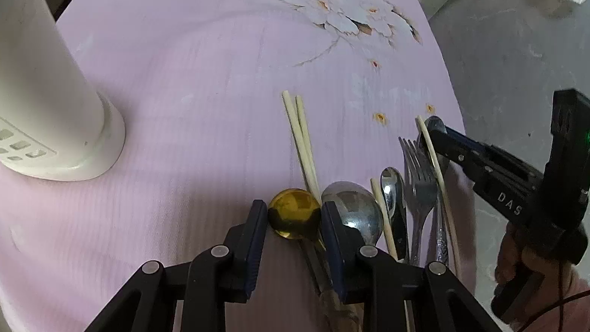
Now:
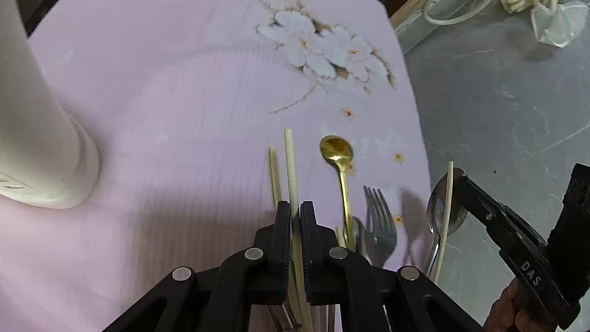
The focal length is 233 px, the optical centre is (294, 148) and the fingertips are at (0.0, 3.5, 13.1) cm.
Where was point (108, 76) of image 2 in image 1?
[130, 52]
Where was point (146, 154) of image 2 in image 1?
[171, 115]
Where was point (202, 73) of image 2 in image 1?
[223, 36]
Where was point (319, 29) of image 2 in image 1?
out of view
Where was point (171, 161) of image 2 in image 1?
[197, 119]
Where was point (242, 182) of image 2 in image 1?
[271, 133]
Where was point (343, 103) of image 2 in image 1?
[368, 55]
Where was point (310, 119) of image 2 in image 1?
[337, 71]
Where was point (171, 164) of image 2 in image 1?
[198, 121]
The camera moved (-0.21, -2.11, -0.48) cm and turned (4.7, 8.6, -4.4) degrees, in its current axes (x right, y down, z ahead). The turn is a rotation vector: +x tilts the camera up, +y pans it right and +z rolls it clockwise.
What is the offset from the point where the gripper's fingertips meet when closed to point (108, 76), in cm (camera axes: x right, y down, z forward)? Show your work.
Match in image 1: (130, 52)
Lens distortion: too large to triangulate
Depth by eye ≈ 12.6 cm
Right of the camera ≈ -13.9 cm
Down from the camera ≈ -5.4 cm
Offset = (right, down, depth) − fingertips = (-13.9, -5.4, 12.6) − (0.0, 3.5, 13.1) = (-13.9, -8.9, -0.5) cm
Would the fingertips close on that exact spot? no
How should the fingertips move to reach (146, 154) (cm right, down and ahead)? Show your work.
Match in image 1: (171, 115)
Lens distortion: too large to triangulate
Depth by eye ≈ 12.5 cm
Right of the camera ≈ -9.3 cm
Down from the camera ≈ 0.4 cm
Offset = (right, down, depth) − fingertips = (-9.3, 0.4, 12.5) − (0.0, 3.5, 13.1) = (-9.3, -3.1, -0.6) cm
Would the fingertips close on that exact spot? no
